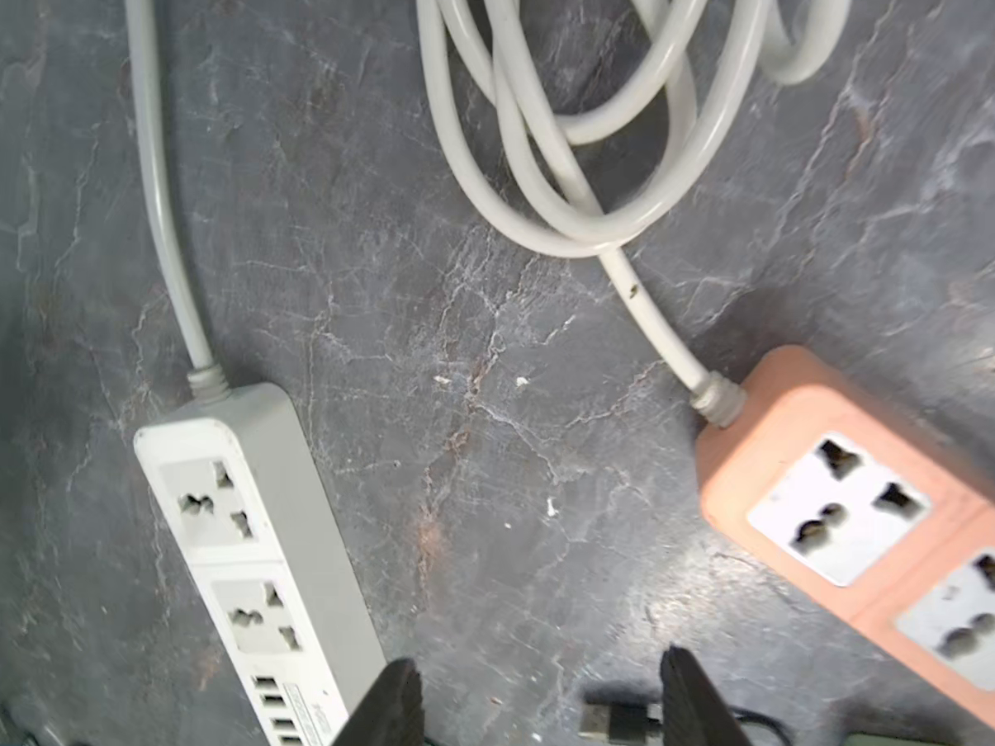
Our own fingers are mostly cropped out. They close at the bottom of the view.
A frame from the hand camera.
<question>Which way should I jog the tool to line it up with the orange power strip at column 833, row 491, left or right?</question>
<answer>right</answer>
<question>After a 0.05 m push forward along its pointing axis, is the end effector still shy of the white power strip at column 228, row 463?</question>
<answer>Yes.</answer>
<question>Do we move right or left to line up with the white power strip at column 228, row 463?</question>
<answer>left</answer>
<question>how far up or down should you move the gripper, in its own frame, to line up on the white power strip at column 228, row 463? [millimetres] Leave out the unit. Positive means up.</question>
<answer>-24</answer>
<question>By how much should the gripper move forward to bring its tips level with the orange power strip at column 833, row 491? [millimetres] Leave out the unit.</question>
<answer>60</answer>
